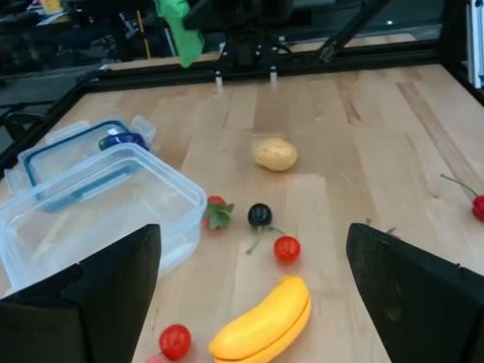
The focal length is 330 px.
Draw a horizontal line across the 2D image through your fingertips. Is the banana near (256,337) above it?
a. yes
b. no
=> b
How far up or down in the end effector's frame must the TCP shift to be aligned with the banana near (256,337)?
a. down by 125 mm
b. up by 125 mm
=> a
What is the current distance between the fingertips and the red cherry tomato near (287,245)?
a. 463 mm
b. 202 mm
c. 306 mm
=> b
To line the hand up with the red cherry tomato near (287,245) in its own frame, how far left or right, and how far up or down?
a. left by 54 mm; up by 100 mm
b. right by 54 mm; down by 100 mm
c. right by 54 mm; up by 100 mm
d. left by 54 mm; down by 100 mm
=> b
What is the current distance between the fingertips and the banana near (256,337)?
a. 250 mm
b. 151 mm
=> b
